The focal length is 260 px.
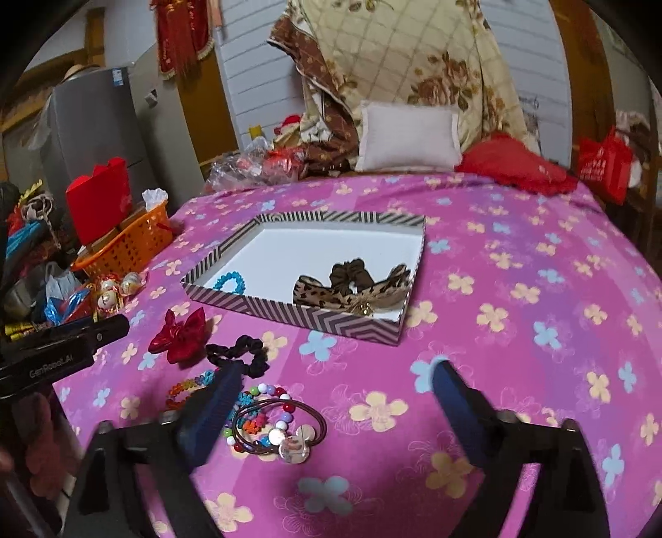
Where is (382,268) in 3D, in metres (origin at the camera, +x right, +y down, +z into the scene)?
(0.066, -0.035, 0.341)

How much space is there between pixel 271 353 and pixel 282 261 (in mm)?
179

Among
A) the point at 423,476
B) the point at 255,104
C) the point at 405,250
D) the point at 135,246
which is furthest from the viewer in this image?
the point at 255,104

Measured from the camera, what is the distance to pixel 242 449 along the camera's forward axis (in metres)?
0.18

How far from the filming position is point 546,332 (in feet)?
0.68

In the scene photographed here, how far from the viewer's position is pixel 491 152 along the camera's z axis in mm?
624

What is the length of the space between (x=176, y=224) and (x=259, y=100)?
838mm

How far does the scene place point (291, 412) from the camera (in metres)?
0.20

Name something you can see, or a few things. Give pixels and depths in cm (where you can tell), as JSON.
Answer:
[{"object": "orange bead bracelet", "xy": [185, 387]}, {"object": "black scrunchie", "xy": [239, 354]}, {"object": "orange basket", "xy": [128, 244], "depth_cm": 47.2}, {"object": "striped box", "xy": [289, 313], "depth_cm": 26.9}, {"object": "brown scrunchie", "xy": [351, 271], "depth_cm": 30.4}, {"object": "leopard bow", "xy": [341, 299], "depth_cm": 26.6}]

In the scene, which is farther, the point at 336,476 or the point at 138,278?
the point at 138,278

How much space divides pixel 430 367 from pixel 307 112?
1.16 m

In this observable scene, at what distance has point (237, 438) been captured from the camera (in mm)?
183

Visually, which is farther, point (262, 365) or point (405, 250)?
point (405, 250)

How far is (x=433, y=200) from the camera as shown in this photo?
506mm

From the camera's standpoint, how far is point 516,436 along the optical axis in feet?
0.18

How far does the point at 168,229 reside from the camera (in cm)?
58.6

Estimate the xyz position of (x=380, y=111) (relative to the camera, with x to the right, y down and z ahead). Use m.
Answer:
(0.199, -0.766, 0.859)

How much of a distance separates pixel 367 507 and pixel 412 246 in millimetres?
338
